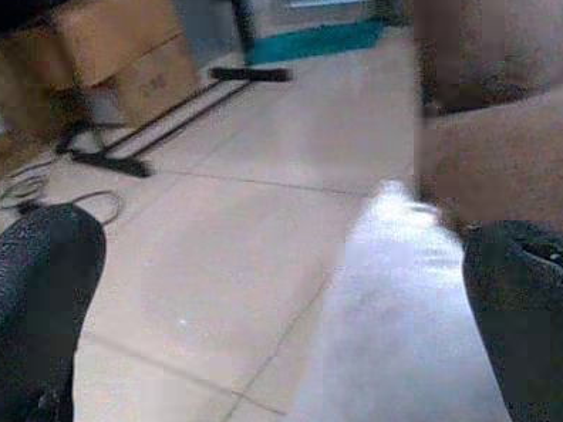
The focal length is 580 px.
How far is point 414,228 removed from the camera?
56.3 cm

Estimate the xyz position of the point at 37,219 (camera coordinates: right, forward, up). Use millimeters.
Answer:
(-37, 85, -1)

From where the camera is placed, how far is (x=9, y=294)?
66mm

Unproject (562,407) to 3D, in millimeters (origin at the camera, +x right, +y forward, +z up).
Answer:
(36, 78, -25)

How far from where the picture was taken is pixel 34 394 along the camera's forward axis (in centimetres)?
7.1

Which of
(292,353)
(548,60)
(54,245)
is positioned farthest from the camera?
(292,353)

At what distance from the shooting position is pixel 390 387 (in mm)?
517

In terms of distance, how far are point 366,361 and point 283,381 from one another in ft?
1.266

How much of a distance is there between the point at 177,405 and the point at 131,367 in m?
0.129

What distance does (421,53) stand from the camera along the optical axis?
0.668 metres

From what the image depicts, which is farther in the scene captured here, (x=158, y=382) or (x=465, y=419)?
(x=158, y=382)

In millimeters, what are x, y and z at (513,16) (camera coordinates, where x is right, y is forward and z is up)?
(246, 630, 207)

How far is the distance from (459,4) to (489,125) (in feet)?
0.428

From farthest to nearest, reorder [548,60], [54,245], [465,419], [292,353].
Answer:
[292,353] > [548,60] > [465,419] > [54,245]

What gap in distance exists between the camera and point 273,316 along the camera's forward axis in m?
1.013

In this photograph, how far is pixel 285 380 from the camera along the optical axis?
89.8 centimetres

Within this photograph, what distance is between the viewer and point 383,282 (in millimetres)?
549

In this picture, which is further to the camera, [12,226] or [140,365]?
[140,365]

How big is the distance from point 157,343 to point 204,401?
0.169 metres

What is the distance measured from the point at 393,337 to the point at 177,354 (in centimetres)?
55.7

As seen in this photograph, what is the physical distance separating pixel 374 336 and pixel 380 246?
0.087m

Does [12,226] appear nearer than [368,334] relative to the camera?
Yes

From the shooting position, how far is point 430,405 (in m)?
0.489
